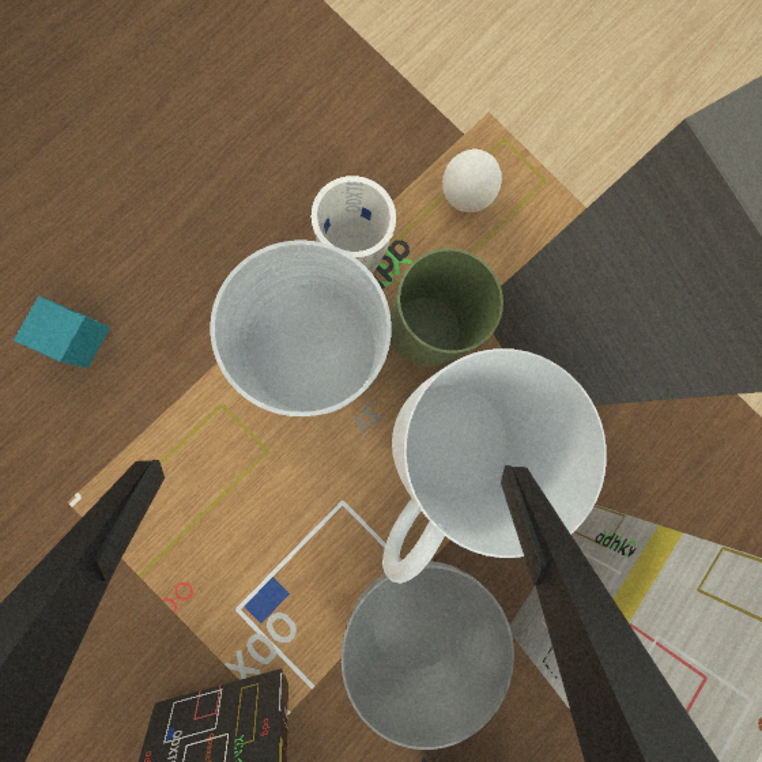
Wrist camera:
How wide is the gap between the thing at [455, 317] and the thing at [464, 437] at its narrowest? About 0.2 in
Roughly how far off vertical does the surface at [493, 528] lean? About 2°
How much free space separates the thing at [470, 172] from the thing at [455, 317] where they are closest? About 2.5 in
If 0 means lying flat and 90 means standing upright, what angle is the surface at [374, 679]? About 60°
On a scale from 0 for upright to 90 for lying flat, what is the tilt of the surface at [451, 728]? About 9°
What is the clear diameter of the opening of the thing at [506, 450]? About 3.8 in
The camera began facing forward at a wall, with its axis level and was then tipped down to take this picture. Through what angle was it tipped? About 83°
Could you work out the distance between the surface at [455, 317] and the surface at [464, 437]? About 3.5 in
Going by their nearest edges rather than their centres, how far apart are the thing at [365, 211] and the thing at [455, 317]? About 0.9 in
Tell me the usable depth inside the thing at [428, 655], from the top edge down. About 1.9 in
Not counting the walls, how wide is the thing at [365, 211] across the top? About 1.8 in
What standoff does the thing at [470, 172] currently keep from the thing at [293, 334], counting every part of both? About 3.9 in
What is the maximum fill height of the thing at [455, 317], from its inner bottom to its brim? About 3.3 in
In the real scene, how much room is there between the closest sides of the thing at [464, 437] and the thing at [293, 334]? About 0.9 in
